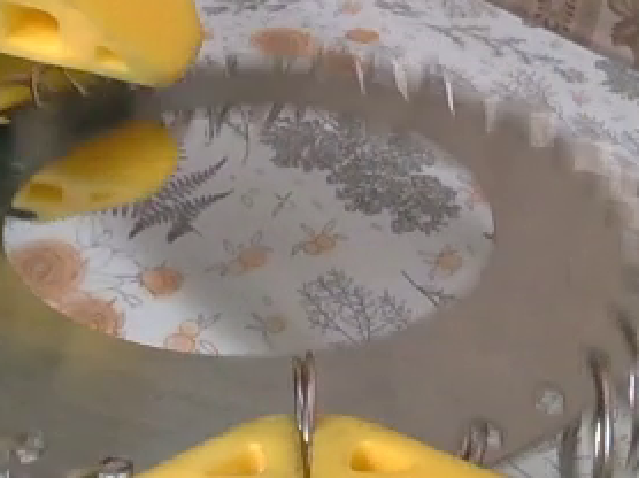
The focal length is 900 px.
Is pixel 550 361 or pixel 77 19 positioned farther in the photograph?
pixel 77 19

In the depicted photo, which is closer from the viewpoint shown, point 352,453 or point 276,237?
point 352,453

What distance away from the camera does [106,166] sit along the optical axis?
0.664ft

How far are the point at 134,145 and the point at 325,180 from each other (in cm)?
27.9

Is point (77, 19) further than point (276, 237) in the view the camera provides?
No

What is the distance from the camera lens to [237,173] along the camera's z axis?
0.48 m

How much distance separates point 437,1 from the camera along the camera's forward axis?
24.98 inches

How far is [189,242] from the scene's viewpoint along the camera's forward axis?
439mm

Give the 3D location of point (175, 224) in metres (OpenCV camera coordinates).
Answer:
(-0.071, -0.008, 0.448)

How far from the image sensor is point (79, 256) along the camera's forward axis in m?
0.43

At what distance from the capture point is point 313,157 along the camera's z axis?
19.45 inches

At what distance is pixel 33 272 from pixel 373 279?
0.16m

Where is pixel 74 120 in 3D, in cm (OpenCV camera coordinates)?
(-5.7, -2.7, 20.4)

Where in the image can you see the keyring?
(564, 281)

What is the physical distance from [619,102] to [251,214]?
251mm

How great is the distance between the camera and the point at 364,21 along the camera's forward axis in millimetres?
608

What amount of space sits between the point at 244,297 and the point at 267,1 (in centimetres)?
28.1

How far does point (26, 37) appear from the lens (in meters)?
0.16
